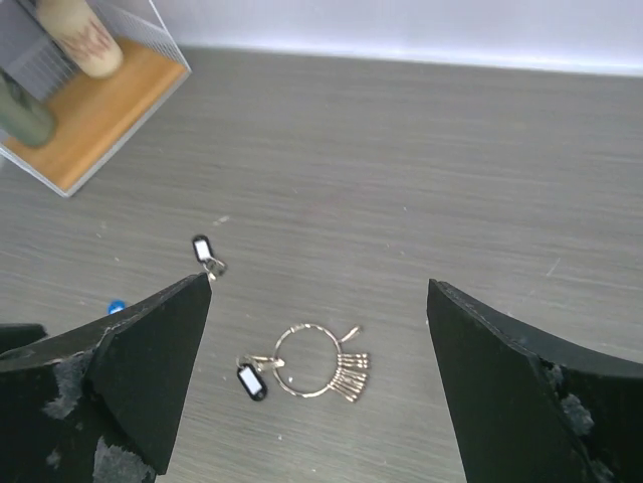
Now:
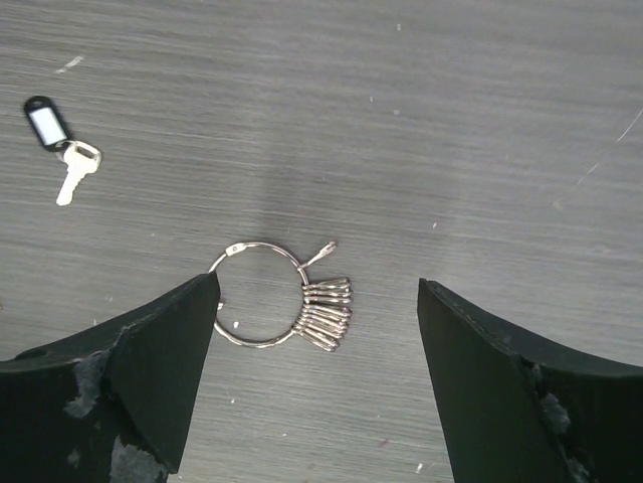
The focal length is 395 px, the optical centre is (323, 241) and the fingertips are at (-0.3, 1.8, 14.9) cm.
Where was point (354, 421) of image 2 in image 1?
[366, 464]
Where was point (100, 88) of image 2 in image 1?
[235, 232]
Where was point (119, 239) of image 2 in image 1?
[227, 318]
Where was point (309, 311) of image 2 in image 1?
[341, 372]
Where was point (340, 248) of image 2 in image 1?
[364, 333]
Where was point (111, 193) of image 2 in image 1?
[228, 290]
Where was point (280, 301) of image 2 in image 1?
[322, 365]
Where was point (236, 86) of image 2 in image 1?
[310, 235]
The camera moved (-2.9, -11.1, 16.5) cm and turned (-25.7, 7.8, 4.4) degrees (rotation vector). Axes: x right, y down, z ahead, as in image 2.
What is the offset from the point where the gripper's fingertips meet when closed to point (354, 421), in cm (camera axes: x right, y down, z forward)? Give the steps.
Same point in image 1: (366, 464)
Lens distortion: small
With the camera's turn undone = (366, 464) rotated by (25.7, -7.8, -4.4) degrees = (318, 265)
Disparity in y = 265 - 421 = -156 px
Pixels from centre = 265 - 241 = 24 px
Depth = (focal length * move down - pixels from centre * move ahead) / disparity = (395 * (-11.1) - 24 * 16.5) / (-156) = (-4384.5 - 396) / (-156) = -4780.5 / (-156) = 30.6 cm
Right of the camera = (x - centre x) * depth / focal length = (354 - 323) * 30.6 / 395 = 2.4 cm
Down from the camera = (y - centre y) * depth / focal length = (421 - 241) * 30.6 / 395 = 13.9 cm
Offset = (right, down, depth) - fingertips = (2.4, 13.9, 30.6) - (-0.3, 1.8, 14.9) = (2.7, 12.1, 15.7) cm
Is that point where the fingertips would close? no
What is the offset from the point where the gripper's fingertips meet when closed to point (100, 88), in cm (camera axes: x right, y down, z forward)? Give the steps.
Same point in image 1: (235, 232)
Lens distortion: small
With the camera's turn undone = (235, 232) rotated by (25.7, -7.8, -4.4) degrees = (153, 45)
Disparity in x = 153 - 100 = 53 px
Pixels from centre = 153 - 323 = -170 px
Depth = (focal length * move right - pixels from centre * move ahead) / disparity = (395 * (-2.9) - (-170) * 16.5) / 53 = (-1145.5 - (-2805)) / 53 = 1659.5 / 53 = 31.3 cm
Right of the camera ~ -17.8 cm
Down from the camera ~ -12.3 cm
Offset = (right, down, depth) - fingertips = (-17.8, -12.3, 31.3) - (-0.3, 1.8, 14.9) = (-17.5, -14.1, 16.4) cm
Is that point where the fingertips would close? no
